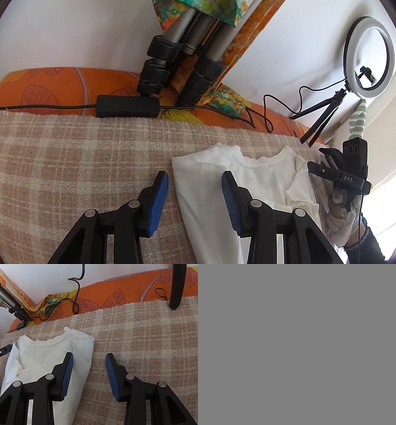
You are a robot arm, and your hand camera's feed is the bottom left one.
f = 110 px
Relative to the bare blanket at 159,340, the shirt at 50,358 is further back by 5.6 cm.
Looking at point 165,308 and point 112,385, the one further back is point 165,308.
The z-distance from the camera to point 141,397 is 6.4 cm.
